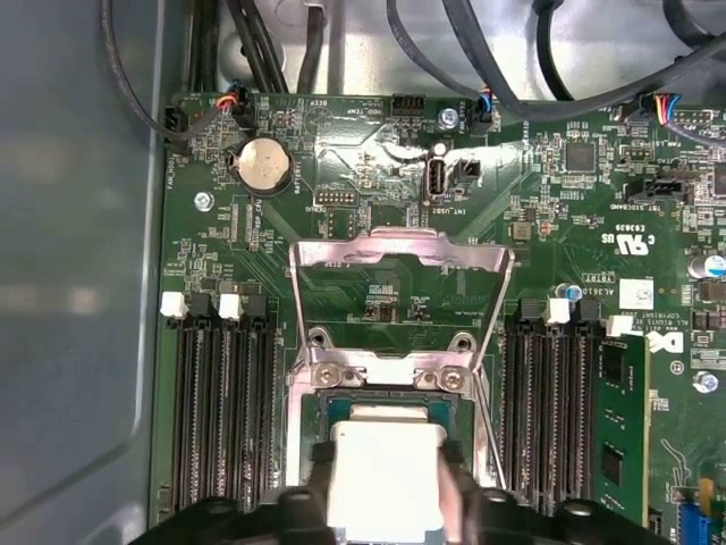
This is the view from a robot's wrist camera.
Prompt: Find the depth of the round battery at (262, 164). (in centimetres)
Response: 17.0

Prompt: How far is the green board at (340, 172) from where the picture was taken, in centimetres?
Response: 17.6

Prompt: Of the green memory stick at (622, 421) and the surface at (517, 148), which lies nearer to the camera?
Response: green memory stick at (622, 421)

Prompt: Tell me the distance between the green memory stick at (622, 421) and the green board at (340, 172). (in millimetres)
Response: 133

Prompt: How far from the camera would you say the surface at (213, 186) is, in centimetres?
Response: 17.6

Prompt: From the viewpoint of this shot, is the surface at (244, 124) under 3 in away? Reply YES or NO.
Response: NO

